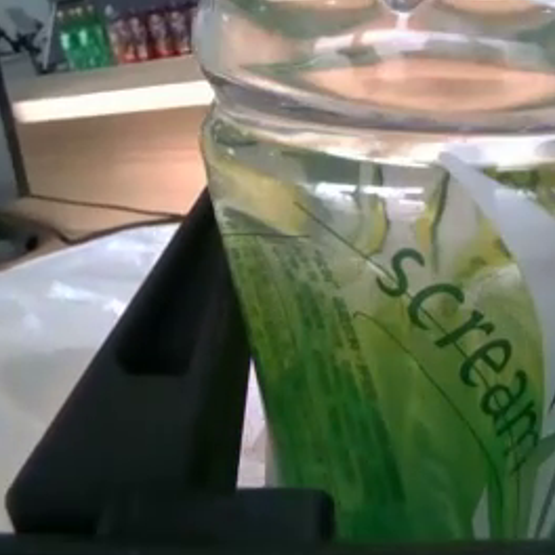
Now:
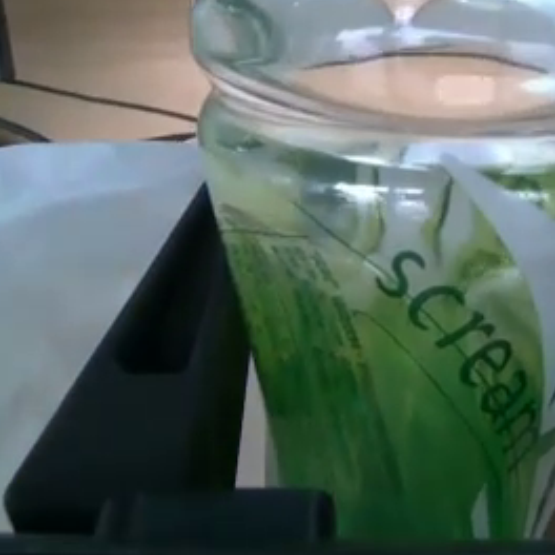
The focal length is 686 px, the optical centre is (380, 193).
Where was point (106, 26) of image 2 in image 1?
[93, 148]
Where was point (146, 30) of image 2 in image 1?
[118, 149]
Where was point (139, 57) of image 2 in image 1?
[116, 167]
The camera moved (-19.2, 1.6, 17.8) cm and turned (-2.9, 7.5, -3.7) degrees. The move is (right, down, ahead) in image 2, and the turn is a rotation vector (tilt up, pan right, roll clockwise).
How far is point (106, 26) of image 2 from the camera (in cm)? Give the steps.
Same point in image 1: (93, 148)
Lens distortion: small
Without the rotation = (93, 148) rotated by (2.9, -7.5, 3.7) degrees = (-16, 86)
Shift in x = -16 - 106 = -122 px
Pixels from centre = -16 - 380 = -396 px
Depth = (focal length * move right - pixels from centre * move ahead) / shift = (686 * (-19.2) - (-396) * 17.8) / (-122) = (-13171.2 - (-7048.8)) / (-122) = -6122.4 / (-122) = 50.2 cm
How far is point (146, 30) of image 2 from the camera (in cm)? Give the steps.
Same point in image 1: (118, 149)
Lens distortion: small
Without the rotation = (118, 149) rotated by (2.9, -7.5, 3.7) degrees = (12, 89)
Shift in x = 12 - 146 = -134 px
Pixels from centre = 12 - 380 = -368 px
Depth = (focal length * move right - pixels from centre * move ahead) / shift = (686 * (-19.2) - (-368) * 17.8) / (-134) = (-13171.2 - (-6550.4)) / (-134) = -6620.8 / (-134) = 49.4 cm
